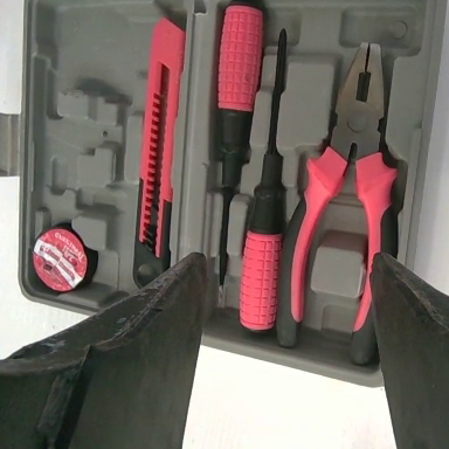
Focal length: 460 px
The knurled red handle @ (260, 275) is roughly 2.0 cm across.
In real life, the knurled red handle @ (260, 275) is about 5.3 cm long.
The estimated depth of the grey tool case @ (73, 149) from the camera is 29.6 cm.
